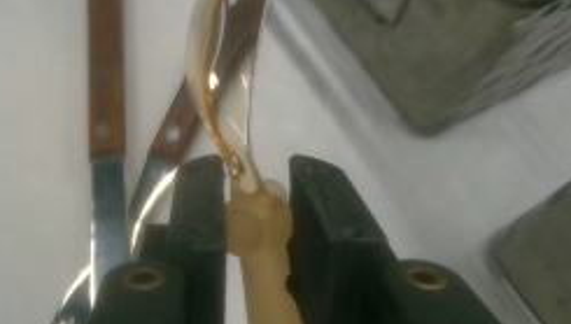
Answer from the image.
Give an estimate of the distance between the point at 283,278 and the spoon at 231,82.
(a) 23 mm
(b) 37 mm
(b)
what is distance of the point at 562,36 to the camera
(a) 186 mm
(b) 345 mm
(a)
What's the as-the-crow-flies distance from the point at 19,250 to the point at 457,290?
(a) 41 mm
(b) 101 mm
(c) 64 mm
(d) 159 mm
(d)
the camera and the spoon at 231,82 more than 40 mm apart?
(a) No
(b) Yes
(b)
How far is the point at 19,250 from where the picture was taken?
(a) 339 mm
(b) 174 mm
(b)
